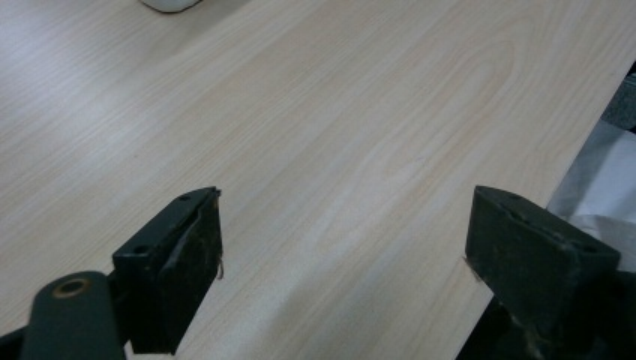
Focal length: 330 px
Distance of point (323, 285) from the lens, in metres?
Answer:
0.138 m
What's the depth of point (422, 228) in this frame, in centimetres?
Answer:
14.6 cm
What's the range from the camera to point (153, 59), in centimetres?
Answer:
23.0 cm
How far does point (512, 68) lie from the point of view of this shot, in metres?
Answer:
0.189 m
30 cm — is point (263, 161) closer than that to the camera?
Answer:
yes
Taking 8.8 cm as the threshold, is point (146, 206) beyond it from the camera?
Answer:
yes
